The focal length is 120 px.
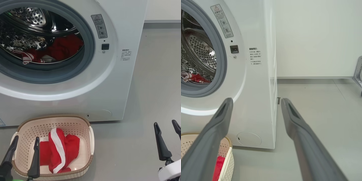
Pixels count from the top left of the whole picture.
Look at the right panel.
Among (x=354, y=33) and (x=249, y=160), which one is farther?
(x=354, y=33)

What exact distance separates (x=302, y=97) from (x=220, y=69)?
2.138 ft

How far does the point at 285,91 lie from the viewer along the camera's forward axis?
0.94m

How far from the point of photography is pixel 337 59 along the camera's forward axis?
0.88 meters

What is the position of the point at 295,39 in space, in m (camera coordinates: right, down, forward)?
(0.150, -0.318, 0.817)

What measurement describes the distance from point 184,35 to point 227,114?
0.75 m

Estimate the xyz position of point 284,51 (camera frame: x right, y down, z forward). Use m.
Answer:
(0.083, -0.261, 0.867)

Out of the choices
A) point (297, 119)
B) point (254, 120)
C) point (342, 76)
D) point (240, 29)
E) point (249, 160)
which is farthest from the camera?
point (342, 76)

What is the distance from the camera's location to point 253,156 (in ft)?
1.70

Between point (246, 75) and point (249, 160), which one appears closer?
point (246, 75)

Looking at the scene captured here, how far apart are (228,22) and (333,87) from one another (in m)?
0.88

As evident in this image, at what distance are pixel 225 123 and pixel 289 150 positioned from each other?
21.04 inches

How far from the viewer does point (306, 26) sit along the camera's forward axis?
76.9cm

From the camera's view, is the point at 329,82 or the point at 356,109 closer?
the point at 356,109

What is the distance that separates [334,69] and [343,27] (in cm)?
27.1

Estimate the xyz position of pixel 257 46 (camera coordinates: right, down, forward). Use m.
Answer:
(-0.033, -0.103, 0.292)

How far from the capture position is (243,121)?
439 millimetres

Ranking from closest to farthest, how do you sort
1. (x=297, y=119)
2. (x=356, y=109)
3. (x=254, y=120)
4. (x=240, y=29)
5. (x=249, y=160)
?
(x=297, y=119), (x=240, y=29), (x=254, y=120), (x=249, y=160), (x=356, y=109)

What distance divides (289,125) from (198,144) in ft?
0.19

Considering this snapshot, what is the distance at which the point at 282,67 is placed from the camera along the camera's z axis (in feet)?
3.07

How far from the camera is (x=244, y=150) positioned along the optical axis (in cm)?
53.7

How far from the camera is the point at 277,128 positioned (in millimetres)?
650

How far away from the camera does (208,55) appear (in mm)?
675
